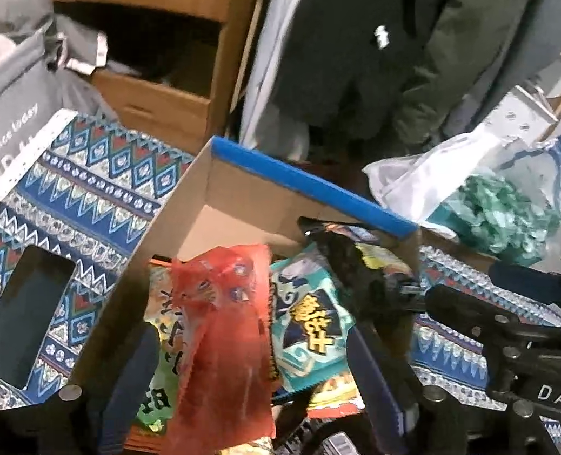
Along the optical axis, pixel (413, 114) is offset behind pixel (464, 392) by 5.8 inches.
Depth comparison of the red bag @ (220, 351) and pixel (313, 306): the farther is pixel (313, 306).
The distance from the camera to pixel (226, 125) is 32.8 inches.
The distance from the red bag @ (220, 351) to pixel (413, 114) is 19.2 inches.
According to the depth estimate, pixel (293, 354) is 8.7 inches from the camera.
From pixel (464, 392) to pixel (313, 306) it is 11.6 inches.
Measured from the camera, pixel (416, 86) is 18.7 inches away.
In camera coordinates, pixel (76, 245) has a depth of 12.8 inches.
